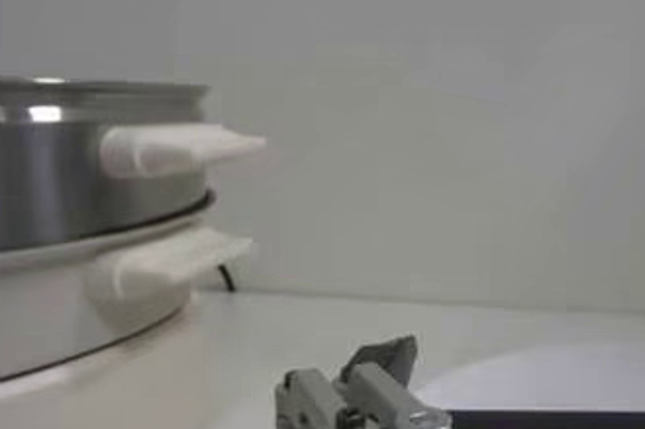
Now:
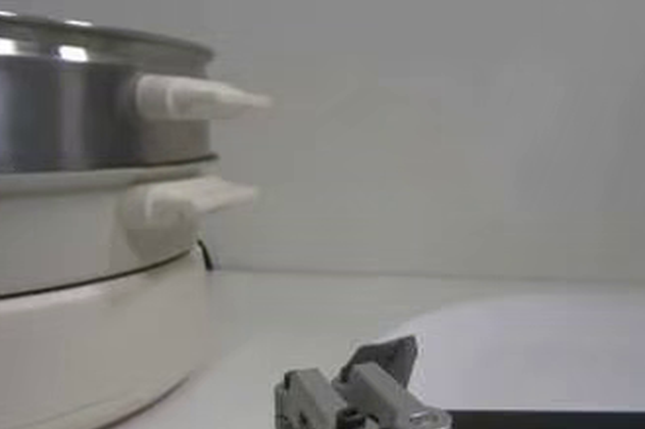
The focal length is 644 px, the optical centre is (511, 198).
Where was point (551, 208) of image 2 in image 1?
[592, 234]
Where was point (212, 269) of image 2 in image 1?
[234, 291]
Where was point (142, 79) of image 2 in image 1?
[106, 137]
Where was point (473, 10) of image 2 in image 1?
[509, 18]
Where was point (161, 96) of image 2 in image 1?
[128, 157]
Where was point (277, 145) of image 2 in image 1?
[300, 163]
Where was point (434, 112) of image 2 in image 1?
[465, 129]
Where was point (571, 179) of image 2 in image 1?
[615, 203]
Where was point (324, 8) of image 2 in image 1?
[349, 17]
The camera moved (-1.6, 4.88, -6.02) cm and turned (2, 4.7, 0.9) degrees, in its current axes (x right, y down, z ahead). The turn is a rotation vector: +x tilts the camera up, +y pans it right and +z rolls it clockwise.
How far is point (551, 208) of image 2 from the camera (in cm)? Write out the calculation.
Same point in image 1: (592, 234)
Lens distortion: small
Without the rotation = (592, 234) rotated by (-2, -4.7, -0.9) degrees = (540, 255)
Shift in y = 255 - 208 = 47 px
Pixels from centre = 255 - 198 = 57 px
Depth = (focal length · move down - pixels from centre · move ahead) / shift = (644 · 4.88 - 57 · (-6.02)) / 47 = (3142.72 - (-343.14)) / 47 = 3485.86 / 47 = 74.2 cm
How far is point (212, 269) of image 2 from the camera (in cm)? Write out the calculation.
Same point in image 1: (234, 291)
Lens distortion: small
Without the rotation = (234, 291) rotated by (-2, -4.7, -0.9) degrees = (169, 323)
Shift in y = 323 - 269 = 54 px
Pixels from centre = 323 - 198 = 125 px
Depth = (focal length · move down - pixels from centre · move ahead) / shift = (644 · 4.88 - 125 · (-6.02)) / 54 = (3142.72 - (-752.5)) / 54 = 3895.22 / 54 = 72.1 cm
